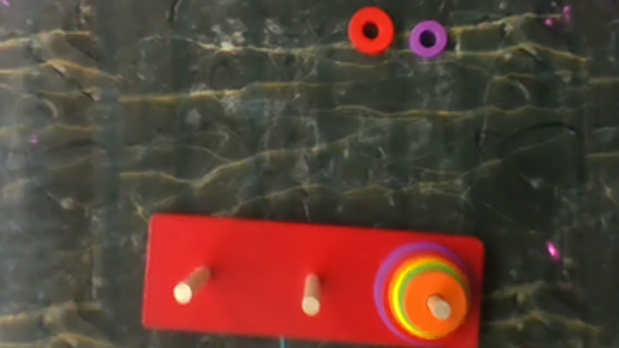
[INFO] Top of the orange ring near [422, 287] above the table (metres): 0.060
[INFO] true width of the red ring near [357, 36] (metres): 0.024
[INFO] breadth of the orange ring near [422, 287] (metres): 0.029
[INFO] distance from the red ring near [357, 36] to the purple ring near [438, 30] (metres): 0.044
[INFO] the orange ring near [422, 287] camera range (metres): 0.370
